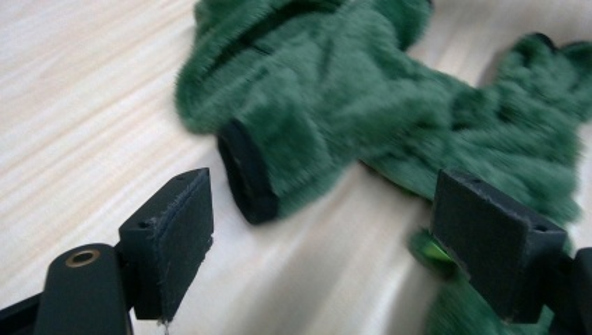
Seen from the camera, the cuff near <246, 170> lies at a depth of 13.5 centimeters.
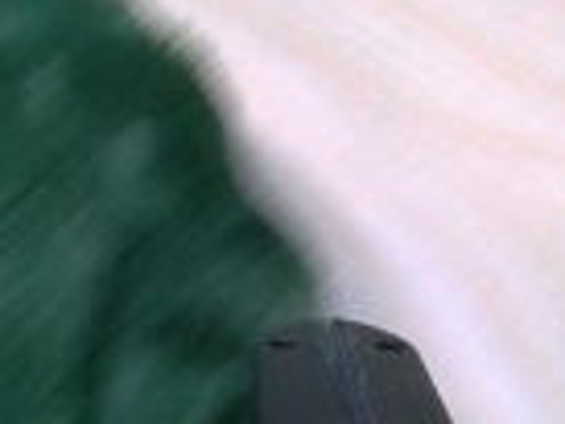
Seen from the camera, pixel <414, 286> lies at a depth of 17.8 centimeters.
